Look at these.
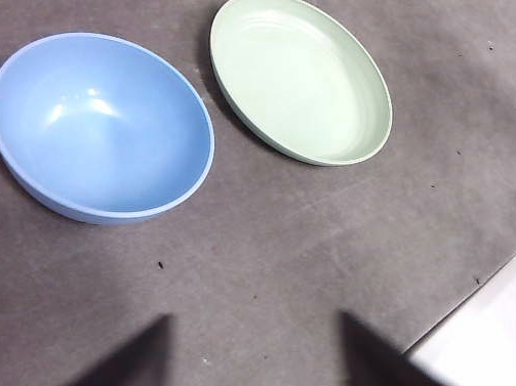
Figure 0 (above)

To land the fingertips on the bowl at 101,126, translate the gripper 11 centimetres to the left, 1 centimetre up and 24 centimetres forward.
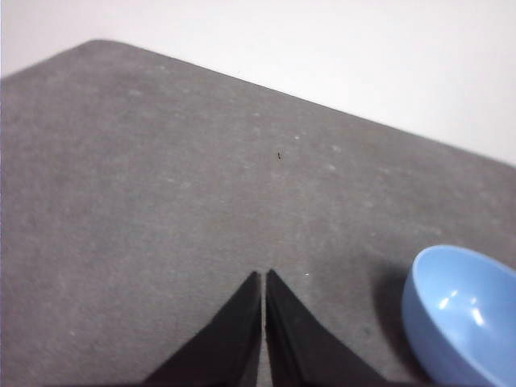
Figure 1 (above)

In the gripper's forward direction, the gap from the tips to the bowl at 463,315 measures 15 centimetres.
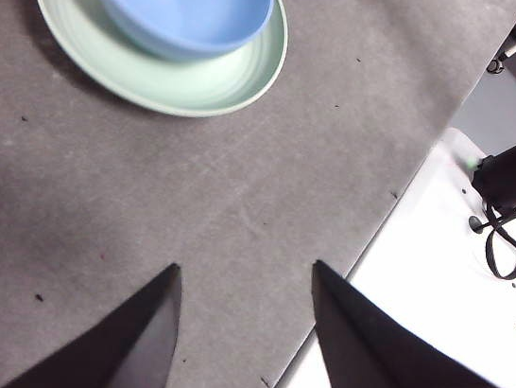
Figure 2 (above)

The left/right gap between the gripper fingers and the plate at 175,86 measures 6 centimetres to the left.
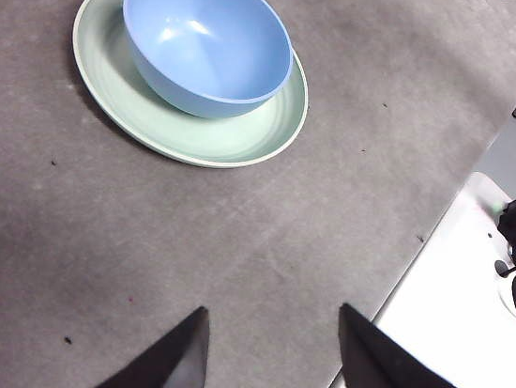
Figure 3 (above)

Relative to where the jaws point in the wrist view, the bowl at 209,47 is 8 centimetres up.
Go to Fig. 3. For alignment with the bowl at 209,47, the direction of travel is left.
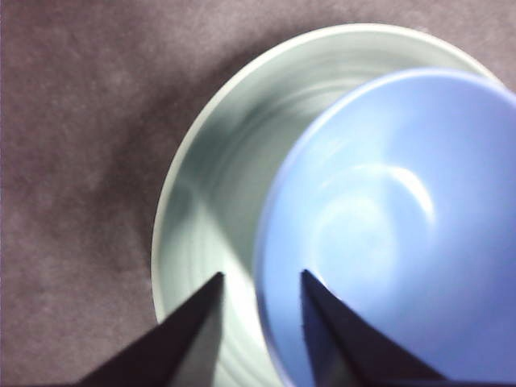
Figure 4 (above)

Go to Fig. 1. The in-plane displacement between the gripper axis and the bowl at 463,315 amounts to 17 centimetres to the right and 13 centimetres down.
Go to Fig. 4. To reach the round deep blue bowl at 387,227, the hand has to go right.
